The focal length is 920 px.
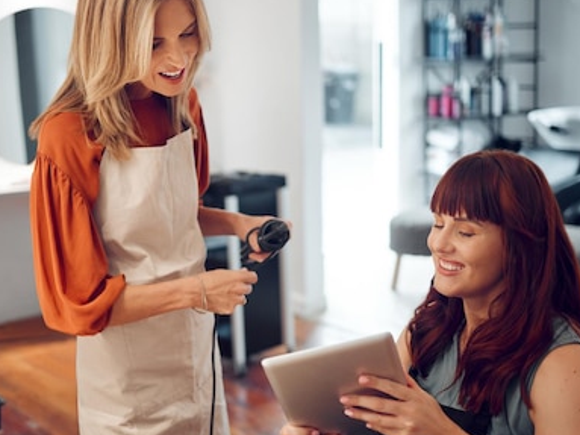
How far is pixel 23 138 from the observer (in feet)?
14.0

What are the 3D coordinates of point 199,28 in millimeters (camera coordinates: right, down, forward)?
(-141, -294, 1431)

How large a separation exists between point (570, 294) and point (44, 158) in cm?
80

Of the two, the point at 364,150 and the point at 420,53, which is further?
the point at 364,150

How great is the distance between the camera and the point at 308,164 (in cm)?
432

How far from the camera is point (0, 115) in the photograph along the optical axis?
13.7 ft

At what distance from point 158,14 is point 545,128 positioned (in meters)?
4.80

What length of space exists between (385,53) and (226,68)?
2.21m

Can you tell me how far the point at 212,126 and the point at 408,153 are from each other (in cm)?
236

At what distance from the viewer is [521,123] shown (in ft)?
22.8

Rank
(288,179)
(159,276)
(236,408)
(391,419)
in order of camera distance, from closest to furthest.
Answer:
1. (391,419)
2. (159,276)
3. (236,408)
4. (288,179)

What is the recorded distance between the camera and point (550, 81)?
22.6 ft

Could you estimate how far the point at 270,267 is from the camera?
3.76m

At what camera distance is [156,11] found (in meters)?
1.35

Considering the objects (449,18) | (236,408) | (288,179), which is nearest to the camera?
(236,408)

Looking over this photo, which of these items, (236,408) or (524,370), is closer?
(524,370)

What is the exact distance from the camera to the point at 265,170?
4.47 m

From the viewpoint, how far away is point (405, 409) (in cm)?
123

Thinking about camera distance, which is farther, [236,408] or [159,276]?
[236,408]

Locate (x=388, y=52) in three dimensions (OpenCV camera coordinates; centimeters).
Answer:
(68, -114, 642)

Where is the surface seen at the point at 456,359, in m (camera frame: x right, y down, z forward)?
(0.26, 0.22, 1.44)

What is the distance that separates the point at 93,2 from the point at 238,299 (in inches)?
19.9

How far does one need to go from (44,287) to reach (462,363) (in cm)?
64
